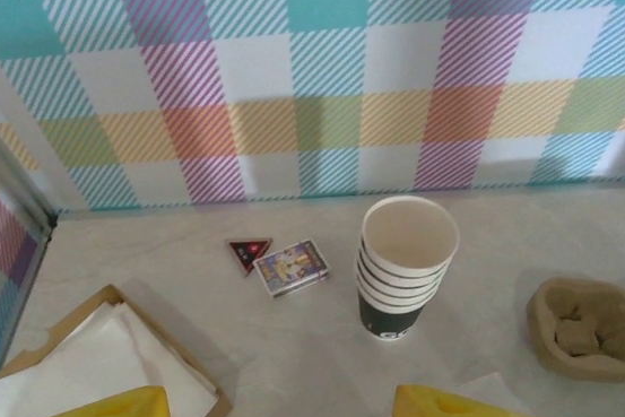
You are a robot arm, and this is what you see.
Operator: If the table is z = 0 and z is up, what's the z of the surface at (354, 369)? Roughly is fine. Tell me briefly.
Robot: Its height is 0 cm.
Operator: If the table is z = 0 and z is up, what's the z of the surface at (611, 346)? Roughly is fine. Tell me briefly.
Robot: It's 4 cm up.
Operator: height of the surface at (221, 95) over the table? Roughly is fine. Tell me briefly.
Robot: Its height is 18 cm.
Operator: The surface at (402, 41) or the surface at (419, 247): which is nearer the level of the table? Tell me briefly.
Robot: It's the surface at (419, 247).
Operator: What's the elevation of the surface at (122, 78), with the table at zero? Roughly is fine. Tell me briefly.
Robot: Its height is 22 cm.
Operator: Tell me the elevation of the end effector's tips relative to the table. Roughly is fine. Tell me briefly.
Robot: I'd estimate 41 cm.
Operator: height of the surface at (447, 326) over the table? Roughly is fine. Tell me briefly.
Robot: Its height is 0 cm.
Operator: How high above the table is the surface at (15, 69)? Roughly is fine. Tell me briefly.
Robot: Its height is 24 cm.
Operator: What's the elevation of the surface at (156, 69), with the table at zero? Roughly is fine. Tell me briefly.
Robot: Its height is 22 cm.
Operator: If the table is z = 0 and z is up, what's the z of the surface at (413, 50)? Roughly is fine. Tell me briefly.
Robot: It's 22 cm up.
